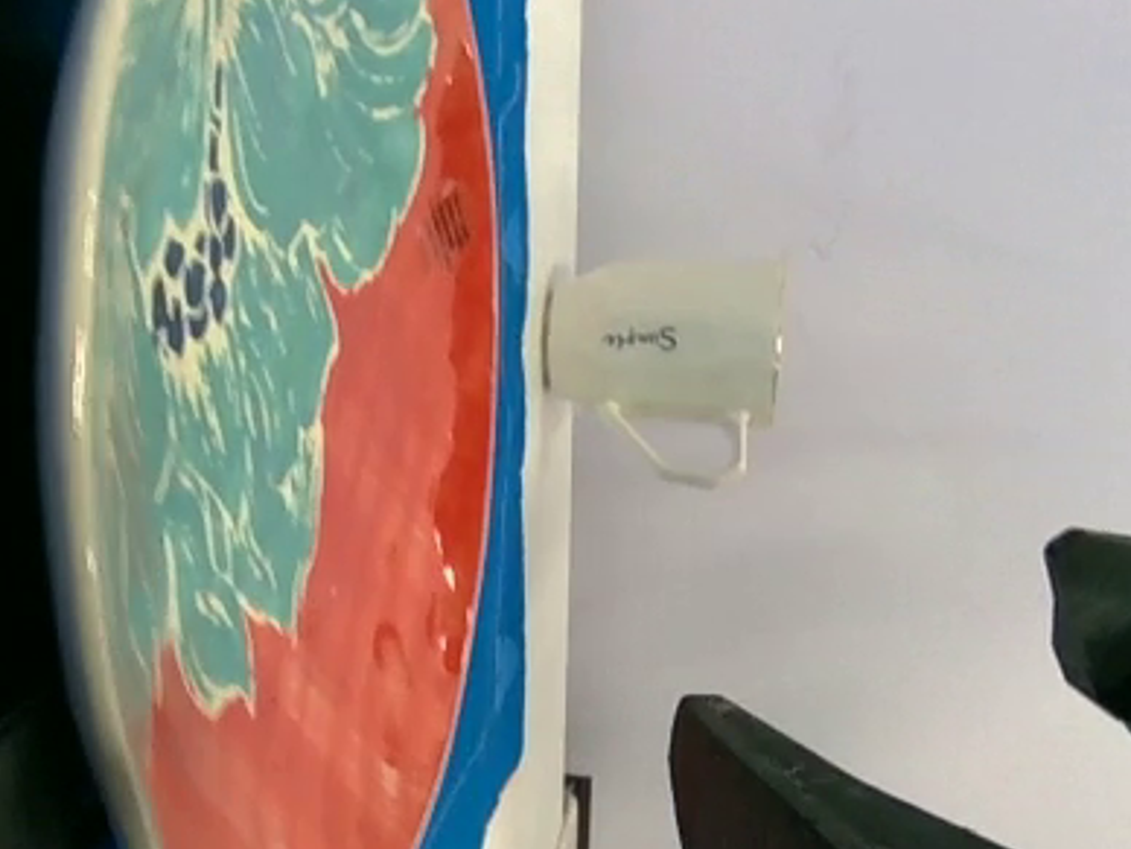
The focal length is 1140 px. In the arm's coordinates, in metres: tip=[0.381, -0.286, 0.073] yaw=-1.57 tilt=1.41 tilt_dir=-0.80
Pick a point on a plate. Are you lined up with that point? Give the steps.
Plate: pixel (272, 205)
Spot straight below the gripper: (149, 702)
Gap right in the picture ~ 0.057 m
Gap up in the picture ~ 0.077 m
Picture right, in the arm's axes = (cos(yaw), sin(yaw)) = (cos(-1.57), sin(-1.57)) = (0.001, -1.000)
Picture up, in the arm's axes = (-sin(yaw), cos(yaw)) = (1.000, 0.001)
Move = gap right * picture right + gap up * picture up = 0.057 * (0.001, -1.000) + 0.077 * (1.000, 0.001) = (0.077, -0.057) m
New position = tip + move = (0.381, -0.286) + (0.077, -0.057) = (0.458, -0.343) m
Distance to move = sqrt(0.077**2 + (-0.057)**2) = 0.096 m
Lined up (within 0.02 m)? 0.096 >= 0.02, so no
